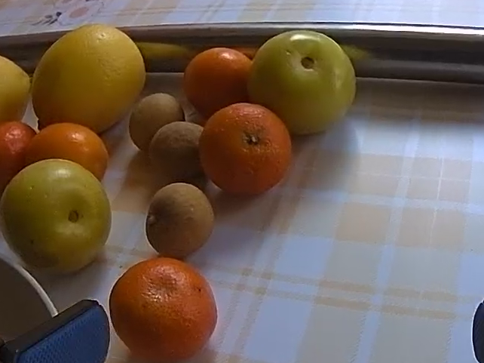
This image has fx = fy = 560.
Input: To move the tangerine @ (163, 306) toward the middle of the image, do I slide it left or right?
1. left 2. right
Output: 2. right
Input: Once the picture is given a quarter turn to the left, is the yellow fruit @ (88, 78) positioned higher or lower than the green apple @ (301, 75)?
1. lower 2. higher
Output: 1. lower
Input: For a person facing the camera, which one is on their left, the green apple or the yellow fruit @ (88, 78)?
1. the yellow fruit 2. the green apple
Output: 2. the green apple
